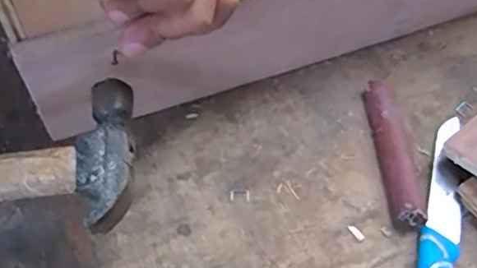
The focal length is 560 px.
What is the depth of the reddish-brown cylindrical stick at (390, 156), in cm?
36.4
